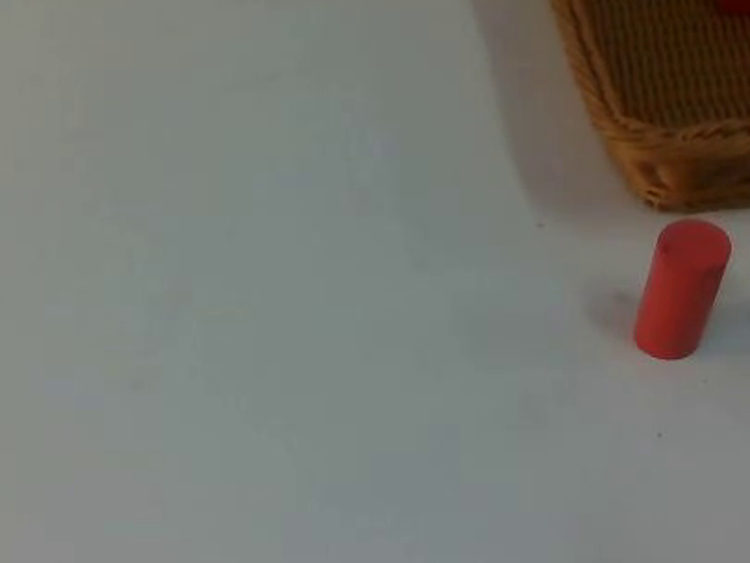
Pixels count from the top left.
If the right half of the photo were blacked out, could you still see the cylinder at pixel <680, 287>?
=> No.
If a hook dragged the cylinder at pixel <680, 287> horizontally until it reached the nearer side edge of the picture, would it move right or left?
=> Right.
